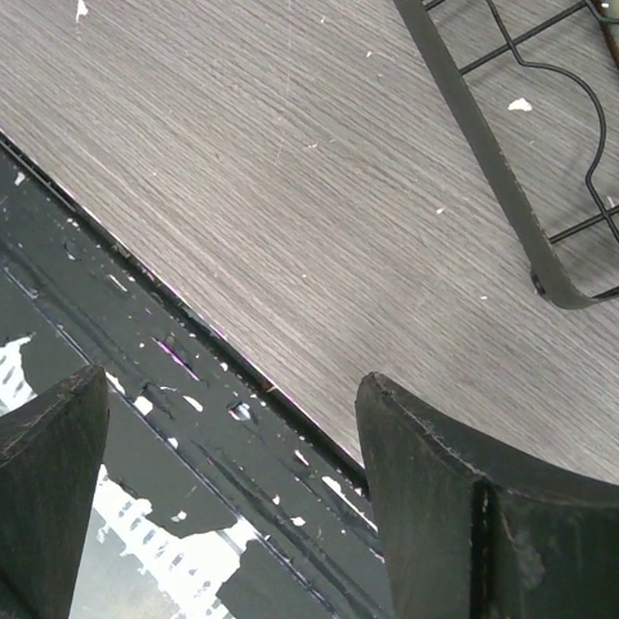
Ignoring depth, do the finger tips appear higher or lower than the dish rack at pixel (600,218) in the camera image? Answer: lower
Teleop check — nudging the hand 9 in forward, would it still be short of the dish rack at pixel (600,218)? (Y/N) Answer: N
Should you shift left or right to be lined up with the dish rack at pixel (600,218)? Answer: right
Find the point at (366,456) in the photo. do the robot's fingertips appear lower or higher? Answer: higher
